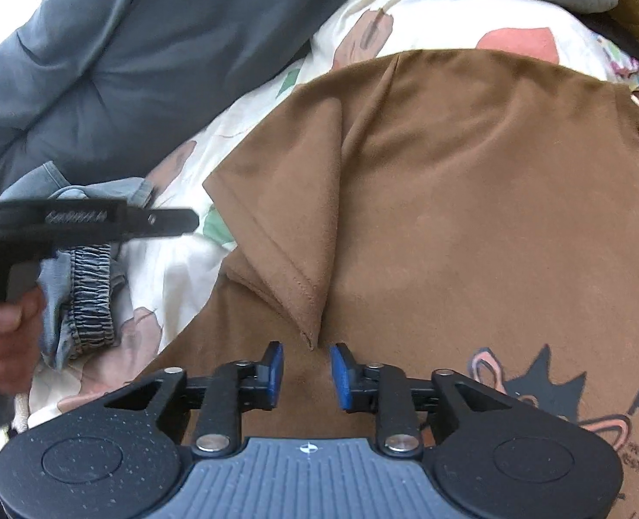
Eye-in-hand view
* **the point at <316, 14> distance from lens:** 30.3 cm.
* **Euclidean the point at <354, 174>–the point at <185, 139>:** 31.5 cm.
* **camera range gap the point at <537, 209> over the point at <363, 394>:** 6.1 cm.
* **the point at <185, 139> observed depth:** 40.8 cm.
* **the point at <188, 334> observed depth:** 20.1 cm.
* **the point at <258, 393> depth estimate:** 7.8 cm.
